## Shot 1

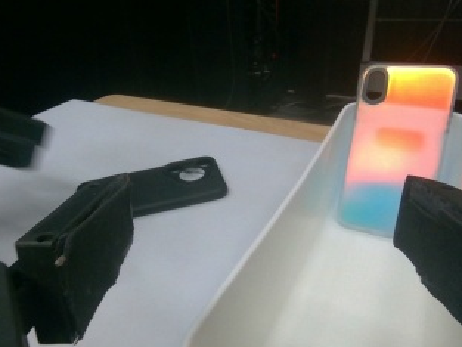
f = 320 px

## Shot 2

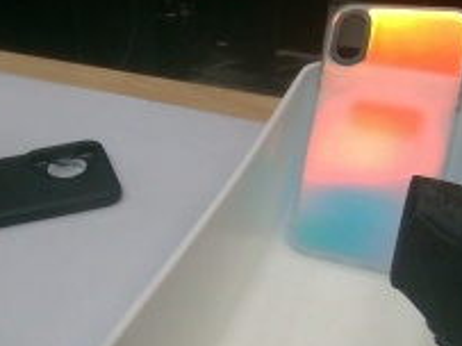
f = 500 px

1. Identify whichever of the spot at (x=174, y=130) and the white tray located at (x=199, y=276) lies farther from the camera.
The spot at (x=174, y=130).
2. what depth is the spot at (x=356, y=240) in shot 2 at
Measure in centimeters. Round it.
30 centimeters.
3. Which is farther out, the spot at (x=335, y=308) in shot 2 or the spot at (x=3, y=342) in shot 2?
The spot at (x=335, y=308) in shot 2.
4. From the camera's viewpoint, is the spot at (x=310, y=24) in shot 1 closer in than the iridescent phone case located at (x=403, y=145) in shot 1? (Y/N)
N.
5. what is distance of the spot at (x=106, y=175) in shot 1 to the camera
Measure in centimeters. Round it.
40 centimeters.
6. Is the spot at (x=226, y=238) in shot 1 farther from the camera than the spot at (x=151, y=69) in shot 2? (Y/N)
N.
